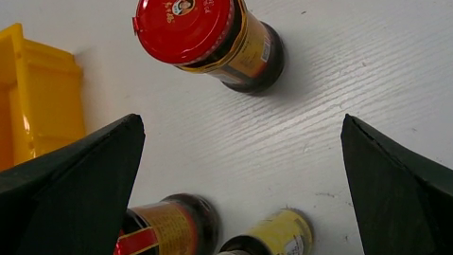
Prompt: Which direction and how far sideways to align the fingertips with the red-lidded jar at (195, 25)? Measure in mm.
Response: Close to 31 mm to the left.

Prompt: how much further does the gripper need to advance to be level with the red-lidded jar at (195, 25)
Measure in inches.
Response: 3.3 in.

